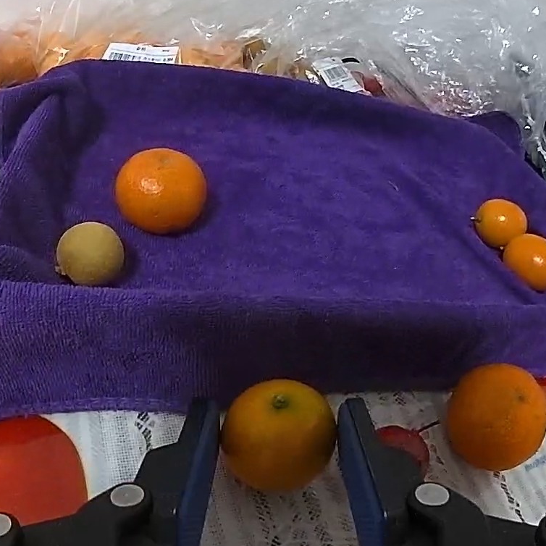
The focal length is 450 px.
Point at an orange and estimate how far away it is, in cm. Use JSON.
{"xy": [276, 437], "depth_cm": 11.2}
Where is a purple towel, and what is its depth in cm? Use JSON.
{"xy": [284, 245], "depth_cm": 20.6}
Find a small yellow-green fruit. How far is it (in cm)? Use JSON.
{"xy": [90, 253], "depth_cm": 14.9}
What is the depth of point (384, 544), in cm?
7.2
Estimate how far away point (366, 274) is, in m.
0.207
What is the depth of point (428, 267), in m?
0.224
